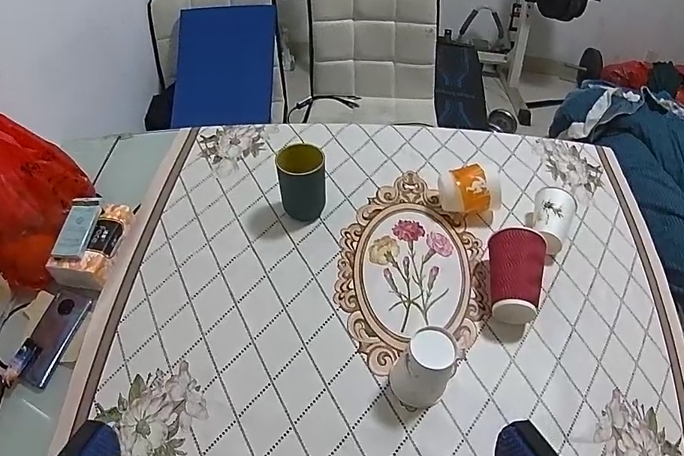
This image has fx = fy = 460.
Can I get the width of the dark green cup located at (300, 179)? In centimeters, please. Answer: It measures about 7.0 cm.
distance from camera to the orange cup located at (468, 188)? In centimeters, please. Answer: I'd say 66.1 cm.
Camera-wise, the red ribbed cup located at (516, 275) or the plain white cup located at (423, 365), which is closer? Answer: Pretty sure it's the plain white cup.
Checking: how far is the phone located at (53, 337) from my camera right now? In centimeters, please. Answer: The phone located at (53, 337) sits about 62.4 cm away.
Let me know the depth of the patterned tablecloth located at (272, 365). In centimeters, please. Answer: It's about 58.9 cm away.
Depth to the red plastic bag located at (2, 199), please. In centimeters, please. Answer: Roughly 60.4 cm.
